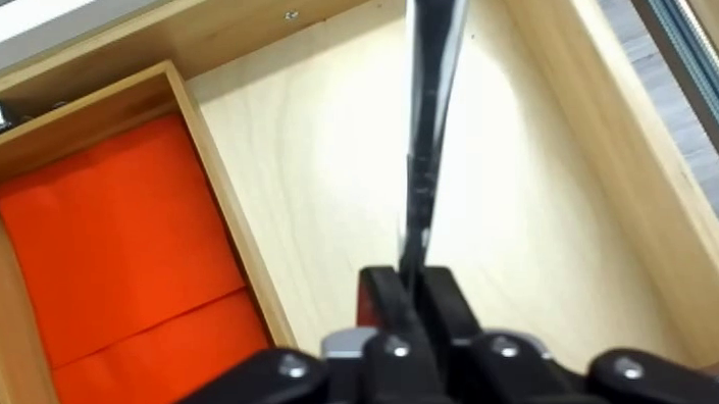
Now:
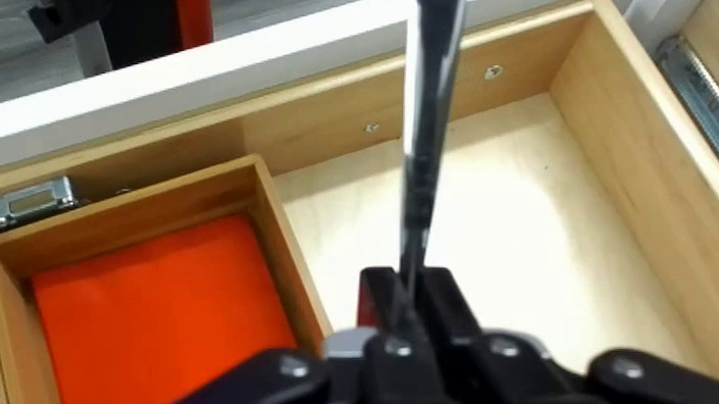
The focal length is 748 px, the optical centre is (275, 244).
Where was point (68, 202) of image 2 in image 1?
[1, 125]
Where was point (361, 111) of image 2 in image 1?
[278, 1]
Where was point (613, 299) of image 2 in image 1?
[536, 162]
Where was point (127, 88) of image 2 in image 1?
[32, 15]
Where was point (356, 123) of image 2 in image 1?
[275, 13]
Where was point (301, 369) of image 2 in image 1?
on the gripper
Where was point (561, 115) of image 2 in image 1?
out of view
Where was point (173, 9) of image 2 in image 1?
out of view
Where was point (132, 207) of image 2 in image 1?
[61, 122]
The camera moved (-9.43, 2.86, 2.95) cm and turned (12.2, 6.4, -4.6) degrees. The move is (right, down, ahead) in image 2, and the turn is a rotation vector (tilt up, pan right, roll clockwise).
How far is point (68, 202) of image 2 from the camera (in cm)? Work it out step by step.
In image 1: (1, 125)
Lens distortion: small
With the camera's turn undone = (1, 125) rotated by (-12.2, -6.4, 4.6) degrees = (-89, 258)
Disparity in x = -89 − 68 = -157 px
Pixels from centre = -89 − 275 = -364 px
Depth = (focal length × move right − pixels from centre × move ahead) / disparity = (748 × (-9.43) − (-364) × 2.95) / (-157) = (-7053.64 − (-1073.8)) / (-157) = -5979.84 / (-157) = 38.1 cm
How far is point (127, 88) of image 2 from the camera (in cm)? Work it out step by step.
In image 1: (32, 15)
Lens distortion: small
With the camera's turn undone = (32, 15) rotated by (-12.2, -6.4, 4.6) degrees = (-38, 153)
Disparity in x = -38 − 127 = -165 px
Pixels from centre = -38 − 275 = -313 px
Depth = (focal length × move right − pixels from centre × move ahead) / disparity = (748 × (-9.43) − (-313) × 2.95) / (-165) = (-7053.64 − (-923.35)) / (-165) = -6130.29 / (-165) = 37.2 cm
